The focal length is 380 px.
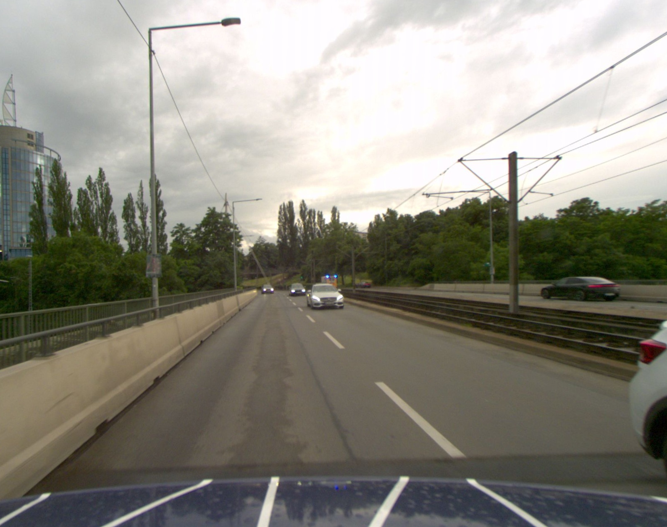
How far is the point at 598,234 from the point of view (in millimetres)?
56391

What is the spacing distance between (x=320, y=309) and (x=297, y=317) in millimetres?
4558

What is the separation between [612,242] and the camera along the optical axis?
49.6 m

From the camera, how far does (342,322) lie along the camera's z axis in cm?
1551

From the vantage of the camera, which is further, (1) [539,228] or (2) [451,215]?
(2) [451,215]

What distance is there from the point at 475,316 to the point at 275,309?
11006 millimetres

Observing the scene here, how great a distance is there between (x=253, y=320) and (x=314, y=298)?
6840 mm

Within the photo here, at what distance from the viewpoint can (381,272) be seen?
77.0 meters

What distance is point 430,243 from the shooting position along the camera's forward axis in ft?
223

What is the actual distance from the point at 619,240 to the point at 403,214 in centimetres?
3189

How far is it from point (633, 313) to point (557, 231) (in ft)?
183

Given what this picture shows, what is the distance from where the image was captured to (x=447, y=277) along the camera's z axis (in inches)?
2255

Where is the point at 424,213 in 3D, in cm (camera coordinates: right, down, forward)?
(1708, -956, 7905)

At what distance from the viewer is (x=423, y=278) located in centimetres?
6743

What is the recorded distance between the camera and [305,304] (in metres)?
26.6

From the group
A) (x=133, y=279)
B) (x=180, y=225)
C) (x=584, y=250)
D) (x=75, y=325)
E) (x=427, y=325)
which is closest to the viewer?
(x=75, y=325)

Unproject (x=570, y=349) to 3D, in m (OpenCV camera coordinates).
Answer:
(1.99, 0.75, 3.59)

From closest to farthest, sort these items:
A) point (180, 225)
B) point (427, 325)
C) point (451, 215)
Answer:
1. point (427, 325)
2. point (180, 225)
3. point (451, 215)

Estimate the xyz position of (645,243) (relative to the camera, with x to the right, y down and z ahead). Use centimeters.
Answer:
(3895, -222, 5556)

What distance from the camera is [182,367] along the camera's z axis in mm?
7399

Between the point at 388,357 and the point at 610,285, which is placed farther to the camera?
the point at 610,285

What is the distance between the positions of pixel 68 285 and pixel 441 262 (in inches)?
2080

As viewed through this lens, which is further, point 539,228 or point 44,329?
point 539,228
